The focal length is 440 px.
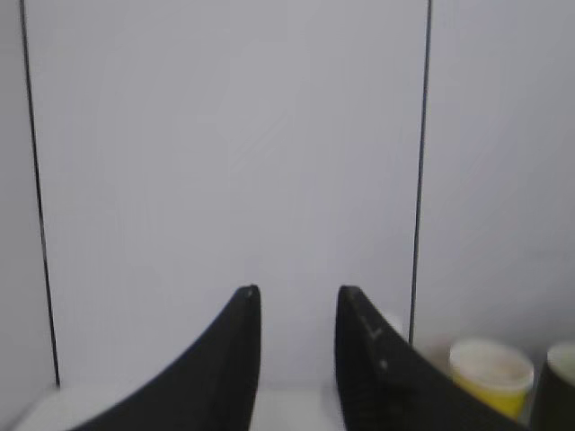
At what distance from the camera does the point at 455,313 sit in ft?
1.61

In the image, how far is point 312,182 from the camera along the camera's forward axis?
18.02 inches

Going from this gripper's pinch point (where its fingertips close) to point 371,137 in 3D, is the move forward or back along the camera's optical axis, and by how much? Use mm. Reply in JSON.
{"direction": "forward", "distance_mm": 330}

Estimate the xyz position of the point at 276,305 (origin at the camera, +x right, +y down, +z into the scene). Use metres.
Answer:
(-0.013, 0.116, 0.488)

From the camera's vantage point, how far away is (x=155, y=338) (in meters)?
0.50

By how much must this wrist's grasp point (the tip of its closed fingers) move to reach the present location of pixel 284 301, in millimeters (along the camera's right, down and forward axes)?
(-6, 79, 366)

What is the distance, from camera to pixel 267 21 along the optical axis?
0.43m

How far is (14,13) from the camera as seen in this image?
1.417 feet

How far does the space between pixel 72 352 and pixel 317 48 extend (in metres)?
0.42

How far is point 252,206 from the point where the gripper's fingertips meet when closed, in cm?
34.6

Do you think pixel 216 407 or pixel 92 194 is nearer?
pixel 216 407

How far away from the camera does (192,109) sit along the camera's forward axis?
17.66 inches

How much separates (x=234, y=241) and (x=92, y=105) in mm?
199

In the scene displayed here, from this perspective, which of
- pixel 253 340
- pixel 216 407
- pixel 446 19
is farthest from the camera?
pixel 446 19

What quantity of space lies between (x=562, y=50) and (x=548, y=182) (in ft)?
0.43

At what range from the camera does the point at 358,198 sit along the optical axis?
461 millimetres

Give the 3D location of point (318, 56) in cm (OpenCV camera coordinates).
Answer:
(3.1, -14.3, 43.9)

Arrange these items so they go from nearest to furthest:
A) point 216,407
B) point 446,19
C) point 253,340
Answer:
point 216,407, point 253,340, point 446,19

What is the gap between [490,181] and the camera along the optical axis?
460 millimetres

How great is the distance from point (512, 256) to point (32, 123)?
1.706 ft

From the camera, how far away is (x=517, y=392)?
0.39 meters

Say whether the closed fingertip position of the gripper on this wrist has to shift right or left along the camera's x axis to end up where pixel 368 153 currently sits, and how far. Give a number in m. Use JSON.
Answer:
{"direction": "right", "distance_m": 0.081}

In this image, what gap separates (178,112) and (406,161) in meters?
0.24

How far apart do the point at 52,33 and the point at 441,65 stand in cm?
38.4

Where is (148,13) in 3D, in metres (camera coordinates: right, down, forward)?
(-0.135, -0.181, 0.433)

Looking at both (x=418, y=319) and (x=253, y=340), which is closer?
(x=253, y=340)
